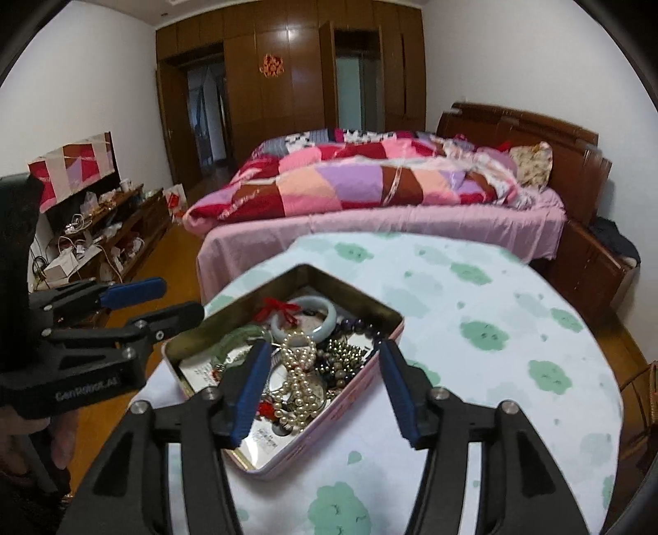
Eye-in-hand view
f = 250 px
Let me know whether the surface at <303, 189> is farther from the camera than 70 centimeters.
Yep.

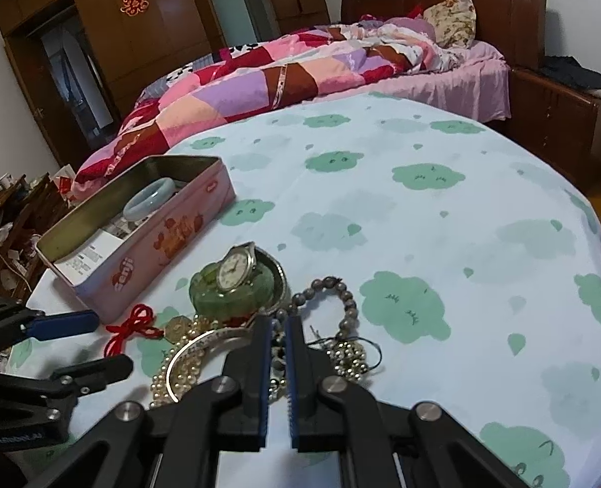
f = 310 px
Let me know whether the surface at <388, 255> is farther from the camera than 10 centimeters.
Yep.

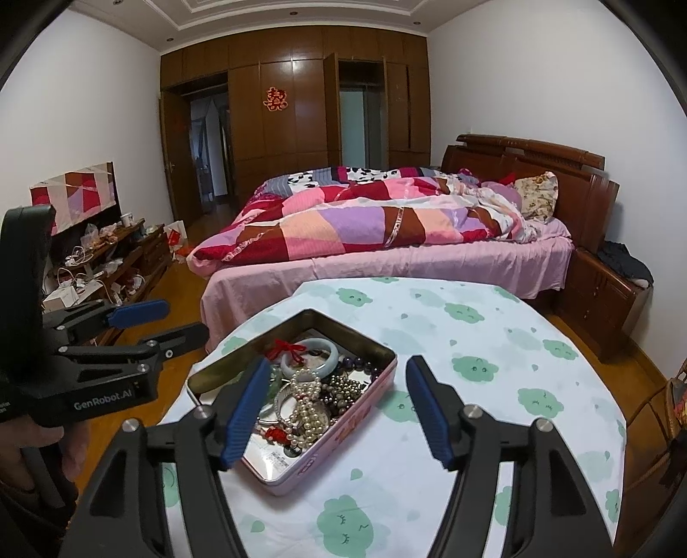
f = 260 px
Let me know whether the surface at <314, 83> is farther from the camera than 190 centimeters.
Yep.

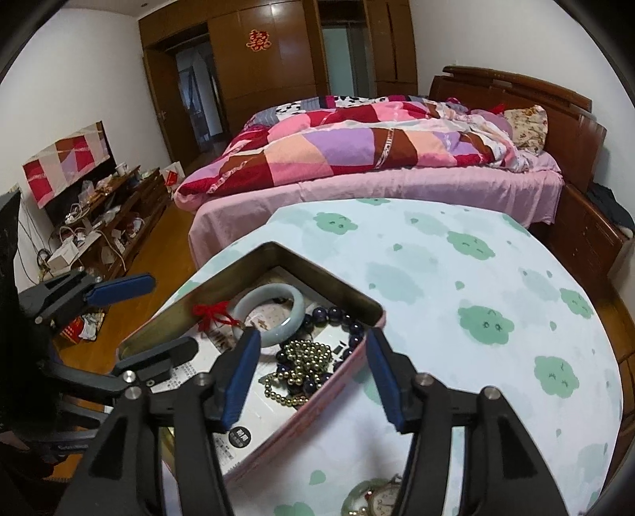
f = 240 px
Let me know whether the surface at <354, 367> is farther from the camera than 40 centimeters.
Nope.

